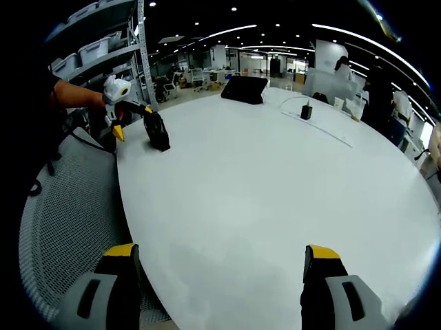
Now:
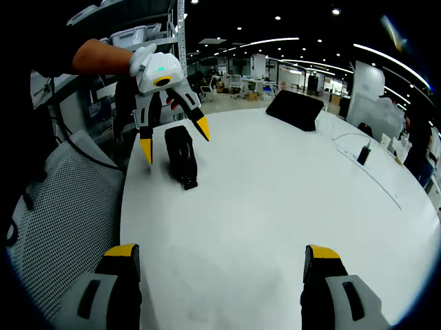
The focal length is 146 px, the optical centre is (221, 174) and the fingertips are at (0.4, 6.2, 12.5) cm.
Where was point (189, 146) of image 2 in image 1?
[162, 123]
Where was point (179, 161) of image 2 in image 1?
[155, 136]
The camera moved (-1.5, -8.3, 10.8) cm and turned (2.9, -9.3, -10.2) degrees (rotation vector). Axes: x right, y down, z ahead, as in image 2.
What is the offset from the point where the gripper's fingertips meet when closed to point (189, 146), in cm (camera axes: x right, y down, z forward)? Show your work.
Match in image 1: (162, 123)
Lens distortion: too large to triangulate
Depth: about 24.7 cm
Right of the camera = (x - centre x) * depth / focal length = (189 - 221) * 24.7 / 146 = -5.4 cm
Down from the camera = (y - centre y) * depth / focal length = (146 - 174) * 24.7 / 146 = -4.7 cm
Offset = (right, down, depth) - fingertips = (-5.4, -4.7, 24.7) - (0.4, 6.2, 12.5) = (-5.8, -10.9, 12.2) cm
Between the fingers? no
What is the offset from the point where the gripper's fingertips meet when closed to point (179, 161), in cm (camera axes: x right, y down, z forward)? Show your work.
Match in image 1: (155, 136)
Lens distortion: too large to triangulate
Depth: about 24.5 cm
Right of the camera: about -7.3 cm
Down from the camera: about -2.2 cm
Offset = (right, down, depth) - fingertips = (-7.3, -2.2, 24.5) - (0.4, 6.2, 12.5) = (-7.7, -8.4, 12.0) cm
Between the fingers? no
